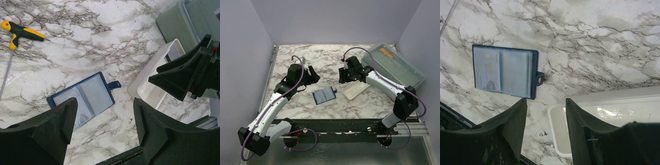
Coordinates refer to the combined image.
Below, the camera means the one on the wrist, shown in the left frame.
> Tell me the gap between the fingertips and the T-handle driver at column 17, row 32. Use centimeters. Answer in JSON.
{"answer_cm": 26}
